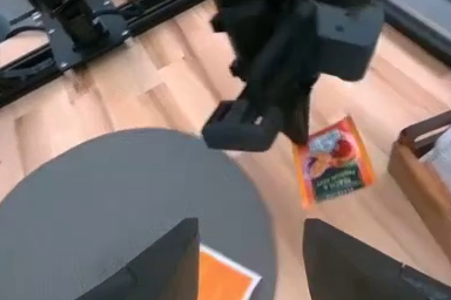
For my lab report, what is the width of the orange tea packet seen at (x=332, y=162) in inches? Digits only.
2.6

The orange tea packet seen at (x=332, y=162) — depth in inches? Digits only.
14.1

